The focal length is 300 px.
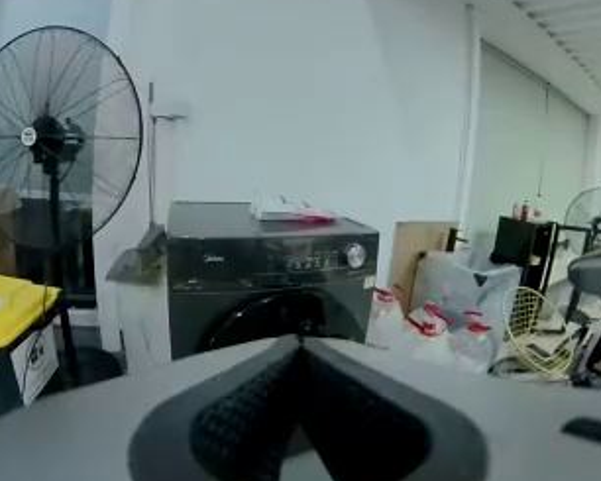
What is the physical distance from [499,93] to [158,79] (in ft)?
9.479

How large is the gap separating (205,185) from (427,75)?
5.293ft

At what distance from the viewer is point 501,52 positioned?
2176 mm

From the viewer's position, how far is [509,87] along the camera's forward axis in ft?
7.649

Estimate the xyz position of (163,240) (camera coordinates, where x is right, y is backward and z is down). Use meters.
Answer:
(-0.633, -1.311, 0.012)

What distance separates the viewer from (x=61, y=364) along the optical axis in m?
1.135

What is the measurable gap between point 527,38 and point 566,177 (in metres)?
2.281

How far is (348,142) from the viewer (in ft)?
5.283

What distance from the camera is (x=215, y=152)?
133.9cm

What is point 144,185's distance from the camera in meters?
1.227

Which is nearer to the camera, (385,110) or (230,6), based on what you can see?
(230,6)

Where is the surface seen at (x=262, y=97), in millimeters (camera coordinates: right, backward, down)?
(-192, -1348, -710)

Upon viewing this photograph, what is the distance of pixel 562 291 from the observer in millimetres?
3260

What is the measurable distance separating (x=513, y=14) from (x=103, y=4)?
3.223 metres

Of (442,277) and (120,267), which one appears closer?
(120,267)

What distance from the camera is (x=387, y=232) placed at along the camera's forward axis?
1.909 metres

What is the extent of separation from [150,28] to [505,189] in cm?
322.7

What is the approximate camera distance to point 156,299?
1172 millimetres

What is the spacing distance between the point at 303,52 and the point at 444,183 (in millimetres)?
1375

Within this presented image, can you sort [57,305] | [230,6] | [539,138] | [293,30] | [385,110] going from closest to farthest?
[57,305] < [230,6] < [293,30] < [385,110] < [539,138]

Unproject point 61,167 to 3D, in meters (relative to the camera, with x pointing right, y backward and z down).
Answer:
(-0.913, -0.922, -0.247)

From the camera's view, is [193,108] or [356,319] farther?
[193,108]

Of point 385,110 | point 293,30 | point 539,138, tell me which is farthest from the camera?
point 539,138
